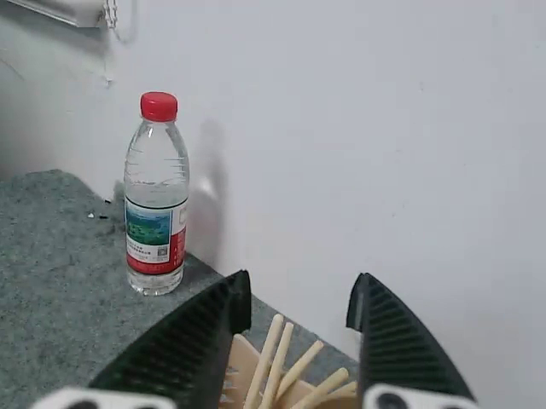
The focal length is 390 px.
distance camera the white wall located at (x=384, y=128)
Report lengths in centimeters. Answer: 31.2 cm, roughly.
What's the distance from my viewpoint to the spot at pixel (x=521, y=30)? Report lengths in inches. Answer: It's about 9.5 in away.
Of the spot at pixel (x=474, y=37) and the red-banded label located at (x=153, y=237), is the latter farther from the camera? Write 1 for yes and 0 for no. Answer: 1
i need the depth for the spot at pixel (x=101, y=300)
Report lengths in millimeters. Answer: The camera is 410 mm from the spot at pixel (x=101, y=300).
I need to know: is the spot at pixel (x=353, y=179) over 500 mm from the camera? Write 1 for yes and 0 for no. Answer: 0
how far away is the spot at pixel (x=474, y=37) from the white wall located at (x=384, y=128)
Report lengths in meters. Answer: Straight line: 0.086 m.
